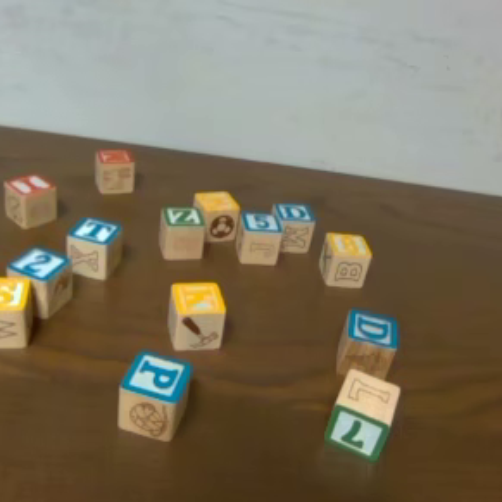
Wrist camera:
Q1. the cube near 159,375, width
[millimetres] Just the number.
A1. 32

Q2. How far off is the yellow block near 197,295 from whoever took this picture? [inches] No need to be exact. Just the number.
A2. 14

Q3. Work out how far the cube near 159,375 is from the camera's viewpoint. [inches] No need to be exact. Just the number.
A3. 11

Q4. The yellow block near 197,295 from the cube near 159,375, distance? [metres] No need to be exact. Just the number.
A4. 0.07

